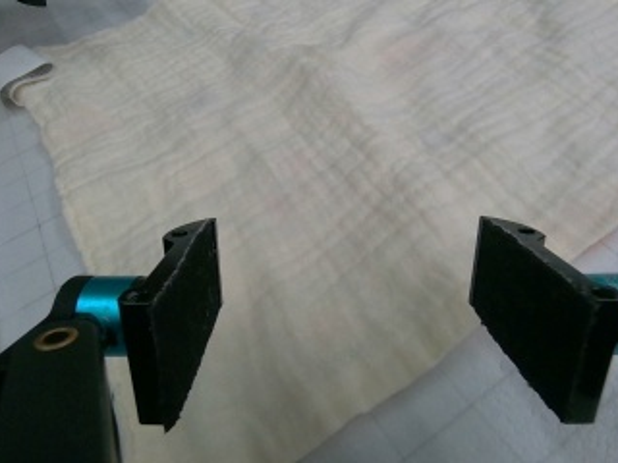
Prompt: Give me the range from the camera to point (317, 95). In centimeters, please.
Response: 20.6 centimeters

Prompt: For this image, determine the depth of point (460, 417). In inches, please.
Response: 4.4 inches

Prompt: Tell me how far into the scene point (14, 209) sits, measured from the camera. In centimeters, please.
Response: 18.9 centimeters

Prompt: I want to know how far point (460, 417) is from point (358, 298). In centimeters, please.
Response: 4.5 centimeters

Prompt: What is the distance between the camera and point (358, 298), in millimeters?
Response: 138 millimeters

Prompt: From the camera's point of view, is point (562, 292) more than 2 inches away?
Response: yes

